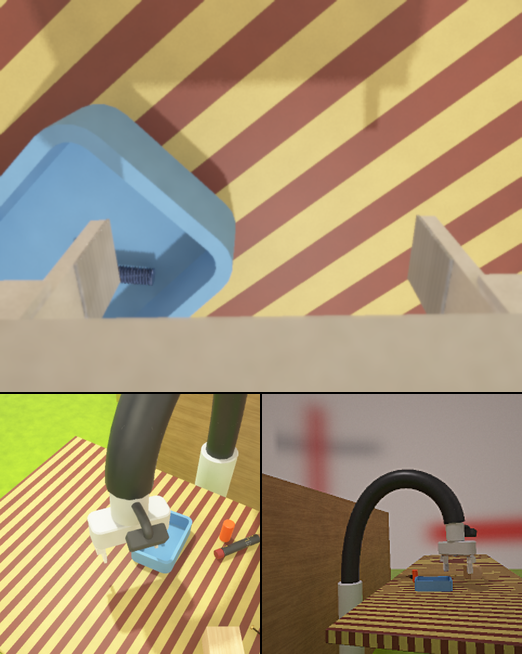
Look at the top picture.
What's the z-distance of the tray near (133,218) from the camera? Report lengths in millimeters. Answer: 188 mm
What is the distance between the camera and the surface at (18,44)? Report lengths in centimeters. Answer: 16.3 cm
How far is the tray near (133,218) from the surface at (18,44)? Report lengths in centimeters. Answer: 7.9 cm
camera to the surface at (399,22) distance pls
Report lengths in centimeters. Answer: 16.2 cm
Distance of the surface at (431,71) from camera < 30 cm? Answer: Yep
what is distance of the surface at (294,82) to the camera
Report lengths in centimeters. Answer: 17.0 cm
